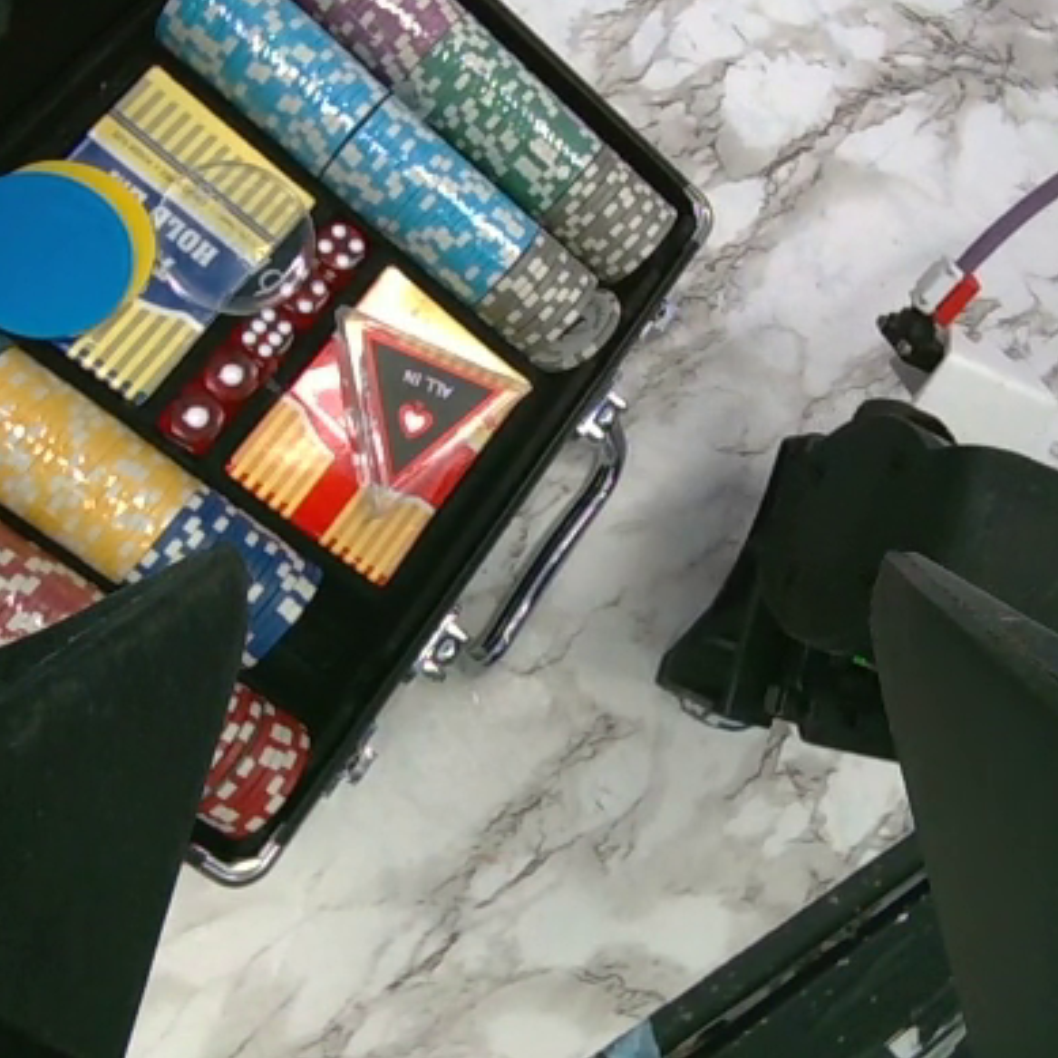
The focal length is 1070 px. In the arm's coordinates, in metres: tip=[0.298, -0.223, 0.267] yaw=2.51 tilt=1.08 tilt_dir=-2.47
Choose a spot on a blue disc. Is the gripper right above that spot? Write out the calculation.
Blue disc: pixel (44, 248)
Spot straight below the gripper: (296, 589)
Offset right in the picture ≈ -0.077 m
Offset up in the picture ≈ 0.100 m
Picture right, in the arm's axes = (cos(yaw), sin(yaw)) = (cos(2.51), sin(2.51)) = (-0.807, 0.590)
Picture up, in the arm's axes = (-sin(yaw), cos(yaw)) = (-0.590, -0.807)
Move = offset right * picture right + offset up * picture up = -0.077 * (-0.807, 0.590) + 0.100 * (-0.590, -0.807) = (0.003, -0.126) m
New position = tip + move = (0.298, -0.223) + (0.003, -0.126) = (0.301, -0.349) m
Length of the move = sqrt(0.003^2 + (-0.126)^2) = 0.126 m
Lined up (within 0.02 m)? 0.126 >= 0.02, so no
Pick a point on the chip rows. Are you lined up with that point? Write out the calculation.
Chip rows: pixel (406, 80)
Spot straight below the gripper: (296, 589)
Offset right in the picture ≈ 0.031 m
Offset up in the picture ≈ 0.175 m
Picture right, in the arm's axes = (cos(yaw), sin(yaw)) = (cos(2.51), sin(2.51)) = (-0.807, 0.590)
Picture up, in the arm's axes = (-sin(yaw), cos(yaw)) = (-0.590, -0.807)
Move = offset right * picture right + offset up * picture up = 0.031 * (-0.807, 0.590) + 0.175 * (-0.590, -0.807) = (-0.128, -0.123) m
New position = tip + move = (0.298, -0.223) + (-0.128, -0.123) = (0.170, -0.346) m
Length of the move = sqrt((-0.128)^2 + (-0.123)^2) = 0.178 m
Lined up (within 0.02 m)? 0.178 >= 0.02, so no
